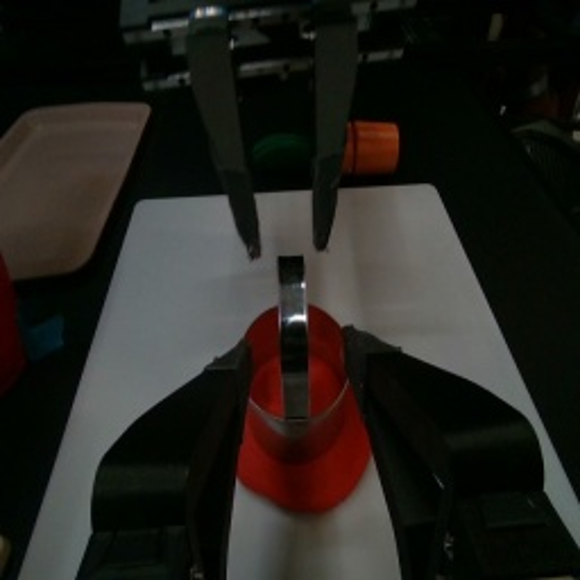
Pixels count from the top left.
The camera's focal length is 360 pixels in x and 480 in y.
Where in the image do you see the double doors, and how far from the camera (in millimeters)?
not in view

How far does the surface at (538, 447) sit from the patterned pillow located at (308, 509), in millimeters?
not in the image

